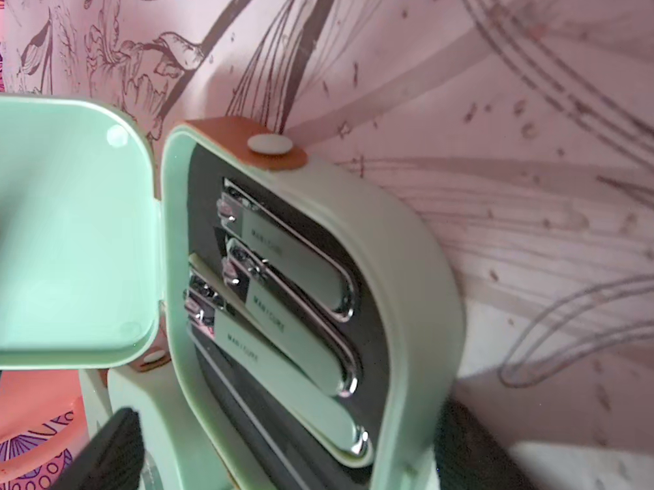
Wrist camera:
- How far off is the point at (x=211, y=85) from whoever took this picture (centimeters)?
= 14.7
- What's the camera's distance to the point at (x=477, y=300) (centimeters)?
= 9.1
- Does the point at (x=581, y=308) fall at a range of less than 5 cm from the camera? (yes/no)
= no
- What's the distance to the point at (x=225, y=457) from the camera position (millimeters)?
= 152
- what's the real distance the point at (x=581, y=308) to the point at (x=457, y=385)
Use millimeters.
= 33
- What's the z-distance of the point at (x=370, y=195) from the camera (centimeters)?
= 9.8
